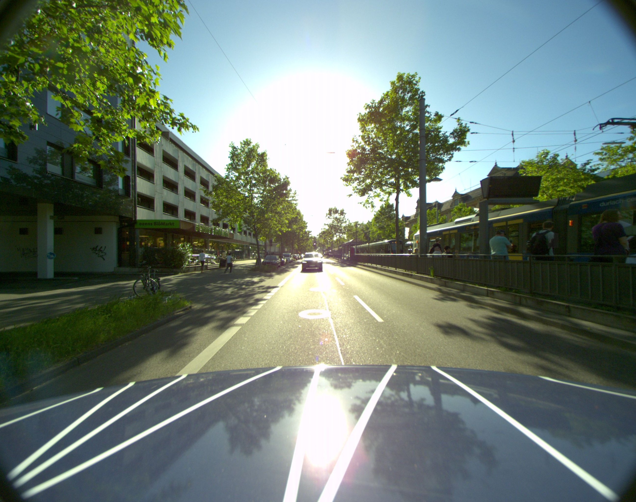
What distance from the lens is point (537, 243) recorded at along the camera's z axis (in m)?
5.27

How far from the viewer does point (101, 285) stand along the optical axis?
11.3 meters

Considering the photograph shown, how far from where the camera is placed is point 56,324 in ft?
16.3

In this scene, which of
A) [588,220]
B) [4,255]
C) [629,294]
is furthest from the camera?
[4,255]

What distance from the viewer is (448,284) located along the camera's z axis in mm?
8297

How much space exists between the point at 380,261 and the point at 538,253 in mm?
11656

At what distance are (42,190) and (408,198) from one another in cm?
2264

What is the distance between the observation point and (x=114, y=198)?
49.9 ft

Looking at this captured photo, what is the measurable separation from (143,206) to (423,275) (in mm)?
26632

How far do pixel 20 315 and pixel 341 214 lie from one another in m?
44.9

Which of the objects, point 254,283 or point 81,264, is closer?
point 254,283

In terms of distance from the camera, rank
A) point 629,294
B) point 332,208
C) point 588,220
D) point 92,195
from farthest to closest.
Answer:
point 332,208, point 92,195, point 588,220, point 629,294

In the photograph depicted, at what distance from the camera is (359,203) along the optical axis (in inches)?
777

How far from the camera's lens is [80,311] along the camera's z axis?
648 centimetres

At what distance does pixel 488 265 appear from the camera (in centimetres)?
640

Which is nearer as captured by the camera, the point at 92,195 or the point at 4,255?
the point at 92,195

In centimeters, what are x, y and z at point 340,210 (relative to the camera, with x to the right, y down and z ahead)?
(474, -960, 4952)

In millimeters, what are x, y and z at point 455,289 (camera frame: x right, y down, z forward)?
(4698, 1236, 7698)

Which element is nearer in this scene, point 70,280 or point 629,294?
point 629,294

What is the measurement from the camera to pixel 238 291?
10.3 meters

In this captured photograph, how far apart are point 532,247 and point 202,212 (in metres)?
35.3

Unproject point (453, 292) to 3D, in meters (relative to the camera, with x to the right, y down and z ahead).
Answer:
(4.72, 1.37, 7.84)

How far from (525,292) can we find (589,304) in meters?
1.23
